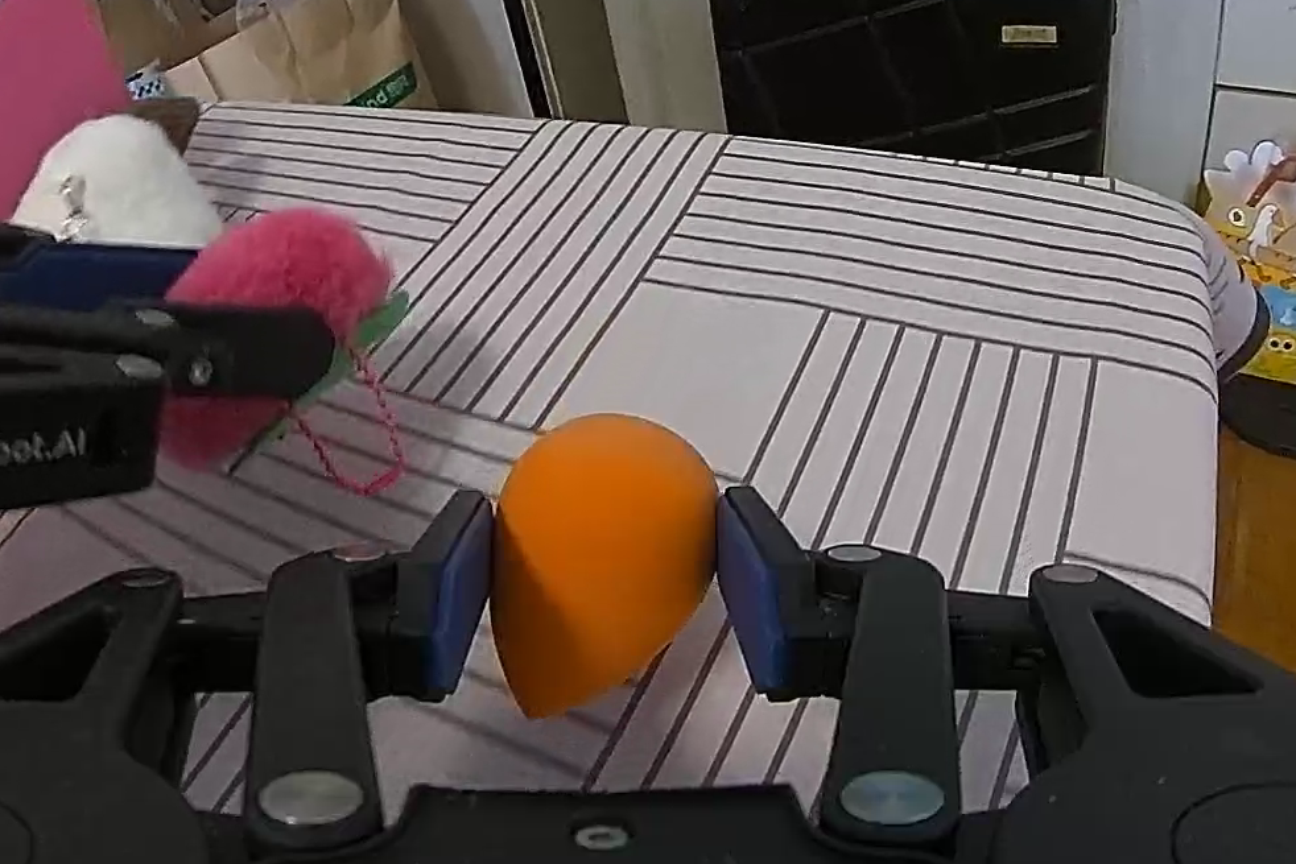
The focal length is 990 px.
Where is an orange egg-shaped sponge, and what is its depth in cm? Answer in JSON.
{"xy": [606, 507], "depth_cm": 15.0}
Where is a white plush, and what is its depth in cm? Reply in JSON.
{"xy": [115, 180], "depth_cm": 24.4}
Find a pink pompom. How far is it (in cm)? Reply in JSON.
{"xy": [305, 256], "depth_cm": 19.5}
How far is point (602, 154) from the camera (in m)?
0.317
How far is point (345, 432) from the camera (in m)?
0.238
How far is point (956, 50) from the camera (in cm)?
72.4
